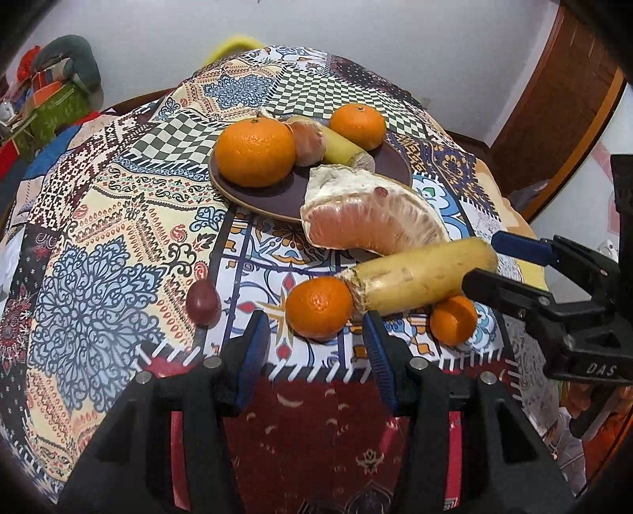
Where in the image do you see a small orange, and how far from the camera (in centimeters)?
[319, 307], 11.8 centimeters

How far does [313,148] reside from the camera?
0.185m

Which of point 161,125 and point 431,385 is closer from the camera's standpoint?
point 431,385

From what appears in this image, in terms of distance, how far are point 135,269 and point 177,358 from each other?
0.070 m

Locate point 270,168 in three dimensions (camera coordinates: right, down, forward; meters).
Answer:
(-0.034, -0.064, 0.168)

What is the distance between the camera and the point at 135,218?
0.501 ft

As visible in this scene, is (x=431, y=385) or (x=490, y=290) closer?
(x=431, y=385)

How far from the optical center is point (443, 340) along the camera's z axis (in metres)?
0.133

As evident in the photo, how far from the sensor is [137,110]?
9.10 inches

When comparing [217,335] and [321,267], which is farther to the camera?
[321,267]

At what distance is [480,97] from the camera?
1277 mm

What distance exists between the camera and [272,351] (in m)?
0.124

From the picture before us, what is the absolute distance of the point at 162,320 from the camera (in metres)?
0.120

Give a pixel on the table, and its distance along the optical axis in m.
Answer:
[119,222], 0.147 m

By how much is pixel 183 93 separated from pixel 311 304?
377mm

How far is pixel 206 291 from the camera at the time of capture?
0.125m

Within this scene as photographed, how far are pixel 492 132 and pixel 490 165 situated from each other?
0.339 meters

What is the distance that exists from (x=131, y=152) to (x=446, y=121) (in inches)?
80.34

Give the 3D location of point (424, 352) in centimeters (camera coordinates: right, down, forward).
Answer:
(6.8, 6.2, 13.4)
